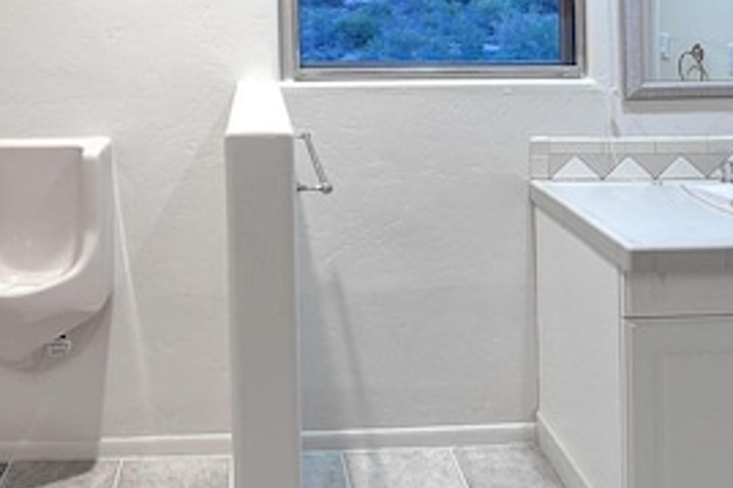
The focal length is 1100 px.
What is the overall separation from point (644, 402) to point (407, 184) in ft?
3.52

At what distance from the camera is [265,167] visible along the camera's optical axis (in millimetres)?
1861

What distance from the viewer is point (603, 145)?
3.26m

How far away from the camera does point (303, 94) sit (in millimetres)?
3201

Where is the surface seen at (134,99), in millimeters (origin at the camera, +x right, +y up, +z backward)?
(-670, 420, -3173)

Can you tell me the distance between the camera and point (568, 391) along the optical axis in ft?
9.81

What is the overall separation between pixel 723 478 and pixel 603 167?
1.07 metres

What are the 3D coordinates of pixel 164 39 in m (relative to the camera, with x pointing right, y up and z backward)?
(-0.58, 0.59, -3.15)

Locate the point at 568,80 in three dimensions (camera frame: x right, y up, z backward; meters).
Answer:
(0.60, 0.49, -3.27)

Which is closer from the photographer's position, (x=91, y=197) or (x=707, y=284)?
(x=707, y=284)

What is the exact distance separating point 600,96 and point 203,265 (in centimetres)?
128

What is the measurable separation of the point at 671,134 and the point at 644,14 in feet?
1.20

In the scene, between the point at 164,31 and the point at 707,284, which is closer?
the point at 707,284

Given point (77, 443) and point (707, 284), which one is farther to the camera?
point (77, 443)

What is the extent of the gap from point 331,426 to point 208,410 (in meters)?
0.37

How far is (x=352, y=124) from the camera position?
3.23 metres

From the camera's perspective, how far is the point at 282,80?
322cm

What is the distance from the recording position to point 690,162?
10.8ft

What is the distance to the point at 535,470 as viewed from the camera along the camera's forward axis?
317 cm

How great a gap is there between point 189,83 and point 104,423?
1.04m

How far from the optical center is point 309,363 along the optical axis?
10.9 feet
